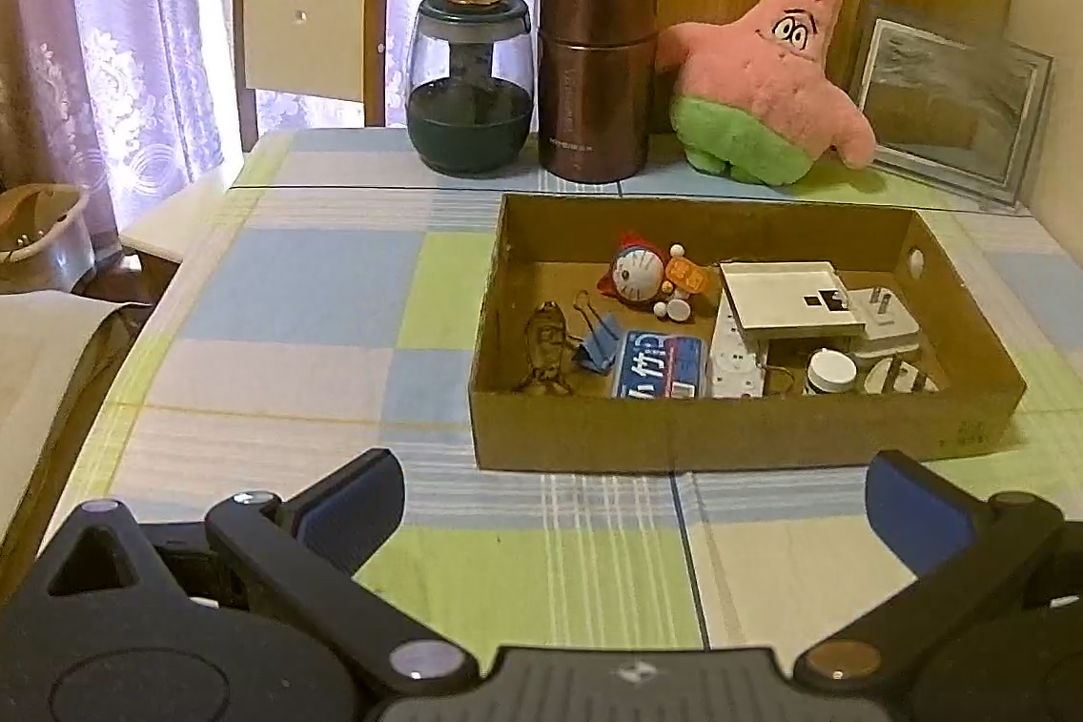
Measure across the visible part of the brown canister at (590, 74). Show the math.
Actual span ≈ 10.8 cm
Edge pixels: (538, 74), (654, 74)
Apparent span = 654 − 538 = 116 px
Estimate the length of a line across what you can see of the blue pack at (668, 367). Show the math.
Actual span ≈ 5.3 cm
Edge pixels: (616, 363), (702, 371)
Apparent span = √((702 − 616)² + (371 − 363)²) = 86 px
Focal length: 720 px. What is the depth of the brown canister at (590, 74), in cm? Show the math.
Distance from the camera = focal length × actual span ÷ apparent span = 720 × 10.8 ÷ 116 = 67.0 cm
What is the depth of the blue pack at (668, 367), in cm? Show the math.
Distance from the camera = focal length × actual span ÷ apparent span = 720 × 5.3 ÷ 86 = 44.4 cm
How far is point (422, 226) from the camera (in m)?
0.589
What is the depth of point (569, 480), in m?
0.401
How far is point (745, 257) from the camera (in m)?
0.574
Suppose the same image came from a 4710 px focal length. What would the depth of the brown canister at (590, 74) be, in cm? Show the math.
Distance from the camera = focal length × actual span ÷ apparent span = 4710 × 10.8 ÷ 116 = 438.5 cm
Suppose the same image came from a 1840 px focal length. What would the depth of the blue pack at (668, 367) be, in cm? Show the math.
Distance from the camera = focal length × actual span ÷ apparent span = 1840 × 5.3 ÷ 86 = 113.4 cm
